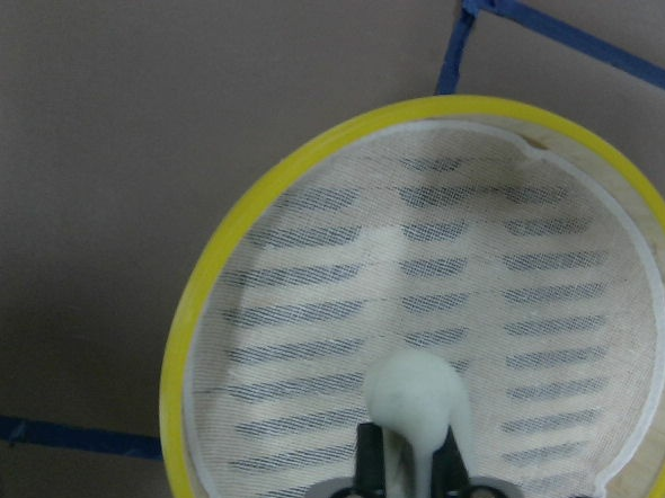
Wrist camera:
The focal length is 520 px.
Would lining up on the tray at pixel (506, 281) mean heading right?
Yes.

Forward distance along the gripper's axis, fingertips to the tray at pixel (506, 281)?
It's 7.6 cm.

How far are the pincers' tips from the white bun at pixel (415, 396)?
1.9 cm away.

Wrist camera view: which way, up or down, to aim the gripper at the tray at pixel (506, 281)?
Up, in the camera frame.

